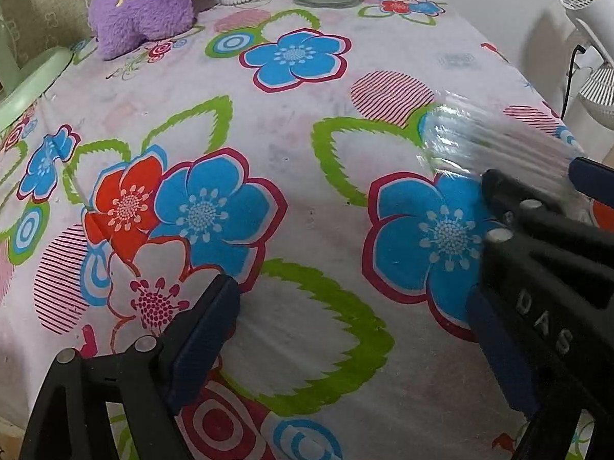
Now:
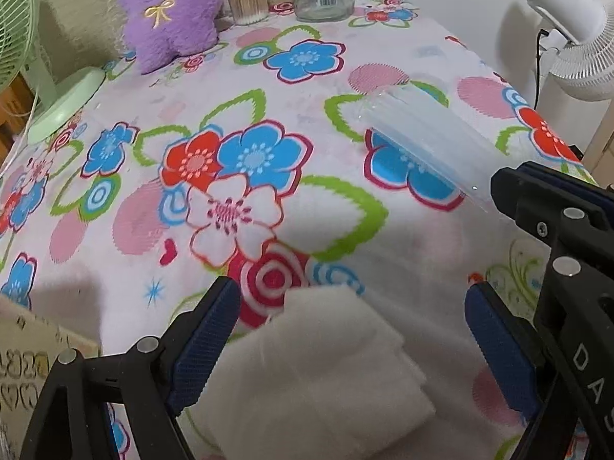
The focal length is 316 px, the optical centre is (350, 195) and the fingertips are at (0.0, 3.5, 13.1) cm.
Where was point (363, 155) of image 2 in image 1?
[363, 231]
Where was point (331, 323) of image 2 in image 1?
out of view
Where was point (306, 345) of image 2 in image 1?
out of view
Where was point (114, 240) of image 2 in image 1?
[36, 302]
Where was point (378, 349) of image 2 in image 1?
out of view
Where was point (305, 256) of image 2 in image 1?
[261, 408]
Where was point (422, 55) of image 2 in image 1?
[450, 65]
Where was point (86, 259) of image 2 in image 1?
[11, 317]
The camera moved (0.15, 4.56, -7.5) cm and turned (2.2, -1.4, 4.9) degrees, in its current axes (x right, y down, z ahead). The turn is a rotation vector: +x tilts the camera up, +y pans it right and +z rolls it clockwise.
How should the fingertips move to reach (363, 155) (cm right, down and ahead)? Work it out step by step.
In image 1: (363, 231)
Lens distortion: small
Corrected for the turn = (363, 231) rotated by (-2.2, 1.4, -4.9) degrees = (374, 242)
Parallax in y = 242 - 155 = 87 px
Pixels from centre = 242 - 195 = 47 px
Depth = (focal length * move down - pixels from centre * move ahead) / parallax = (316 * 4.56 - 47 * (-7.5)) / 87 = (1440.96 - (-352.5)) / 87 = 1793.46 / 87 = 20.6 cm
Right of the camera = (x - centre x) * depth / focal length = (363 - 350) * 20.6 / 316 = 0.8 cm
Down from the camera = (y - centre y) * depth / focal length = (155 - 195) * 20.6 / 316 = -2.6 cm
From the fingertips = (right, down, depth) - fingertips = (0.8, -2.6, 20.6) - (0.0, 3.5, 13.1) = (0.8, -6.1, 7.5) cm
Between the fingers? no
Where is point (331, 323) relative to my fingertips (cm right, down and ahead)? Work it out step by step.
In image 1: out of view, so can't triangulate
Estimated depth ≈ 11.7 cm
Right of the camera ≈ -0.7 cm
Down from the camera ≈ 5.0 cm
From the fingertips = (right, down, depth) - fingertips = (-0.7, 5.0, 11.7) - (0.0, 3.5, 13.1) = (-0.7, 1.5, -1.4) cm
Between the fingers? maybe
